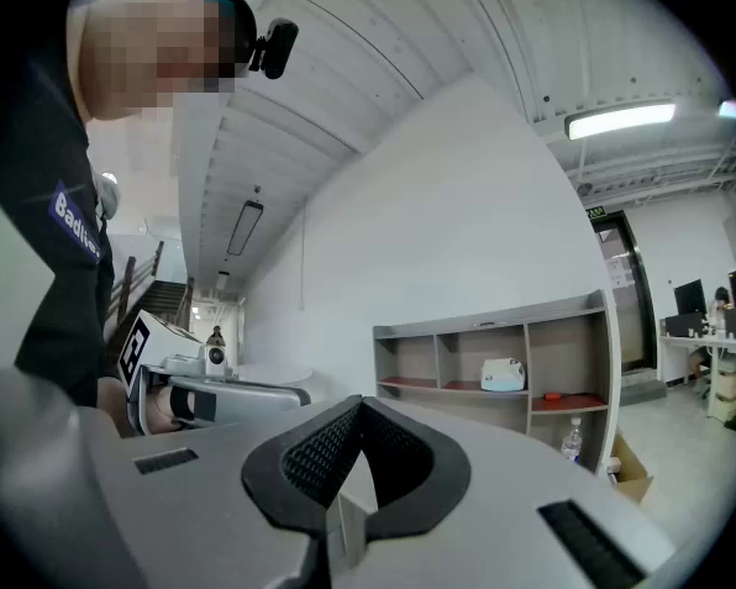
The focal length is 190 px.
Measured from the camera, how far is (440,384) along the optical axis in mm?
622

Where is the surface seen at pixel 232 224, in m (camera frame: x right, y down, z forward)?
(-1.823, -0.973, 2.118)

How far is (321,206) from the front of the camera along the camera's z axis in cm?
172.7

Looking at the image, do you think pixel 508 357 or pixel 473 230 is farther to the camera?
pixel 473 230

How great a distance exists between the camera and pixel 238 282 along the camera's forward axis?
3.692 metres

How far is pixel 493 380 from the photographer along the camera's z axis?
498mm

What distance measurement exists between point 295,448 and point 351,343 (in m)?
1.131

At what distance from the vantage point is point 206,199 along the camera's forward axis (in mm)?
1631

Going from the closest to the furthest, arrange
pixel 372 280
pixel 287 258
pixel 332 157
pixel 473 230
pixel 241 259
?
1. pixel 473 230
2. pixel 372 280
3. pixel 332 157
4. pixel 287 258
5. pixel 241 259

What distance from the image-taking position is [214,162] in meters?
1.266

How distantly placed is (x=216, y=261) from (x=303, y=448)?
3930 millimetres

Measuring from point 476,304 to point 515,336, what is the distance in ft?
0.645

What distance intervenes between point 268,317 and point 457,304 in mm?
2313

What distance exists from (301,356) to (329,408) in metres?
1.645

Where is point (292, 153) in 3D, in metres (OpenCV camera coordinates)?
(-0.696, -1.321, 1.439)

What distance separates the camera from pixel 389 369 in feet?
2.882

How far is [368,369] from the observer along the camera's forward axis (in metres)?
1.026

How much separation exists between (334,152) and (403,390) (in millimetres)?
1994

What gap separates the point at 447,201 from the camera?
0.842 meters

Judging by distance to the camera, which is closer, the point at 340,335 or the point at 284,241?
the point at 340,335

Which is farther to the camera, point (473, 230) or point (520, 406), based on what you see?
point (473, 230)

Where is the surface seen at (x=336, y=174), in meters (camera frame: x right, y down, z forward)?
(-0.302, -1.179, 1.649)

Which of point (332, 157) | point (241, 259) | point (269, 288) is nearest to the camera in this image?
point (332, 157)
